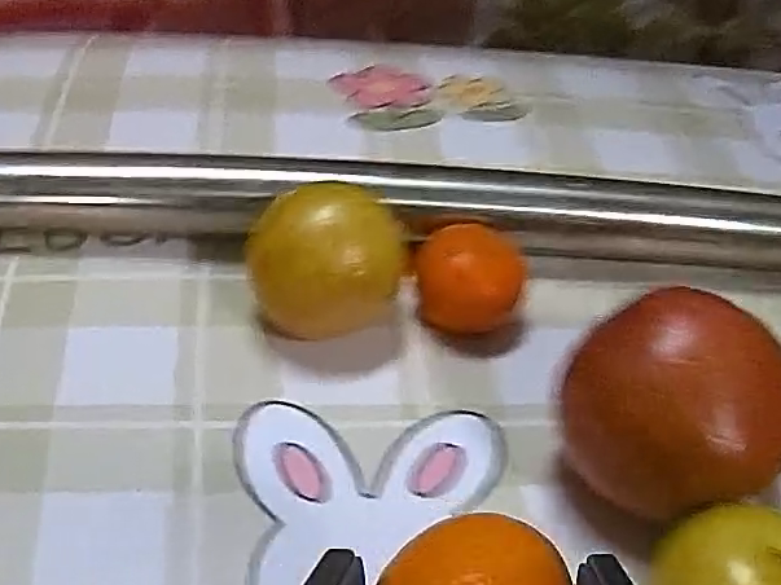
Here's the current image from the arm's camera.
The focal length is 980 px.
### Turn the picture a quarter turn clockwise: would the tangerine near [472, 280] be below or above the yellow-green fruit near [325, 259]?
Below

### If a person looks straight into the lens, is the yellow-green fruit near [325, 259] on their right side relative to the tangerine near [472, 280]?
Yes

